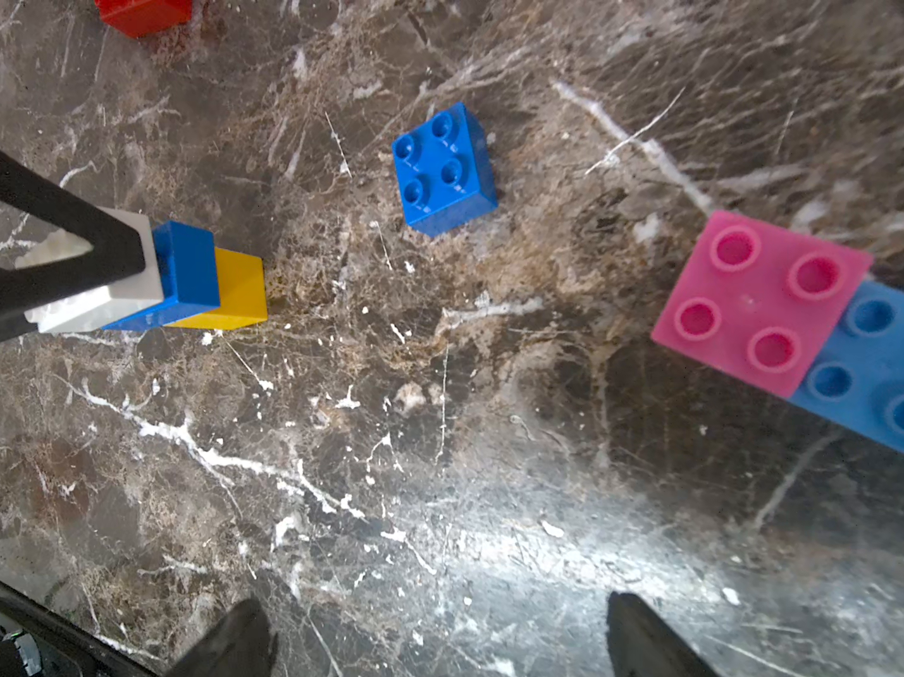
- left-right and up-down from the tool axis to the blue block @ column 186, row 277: 10.5 cm to the left, 4.4 cm up
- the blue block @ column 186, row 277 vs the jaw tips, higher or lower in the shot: higher
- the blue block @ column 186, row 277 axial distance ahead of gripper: 11.0 cm
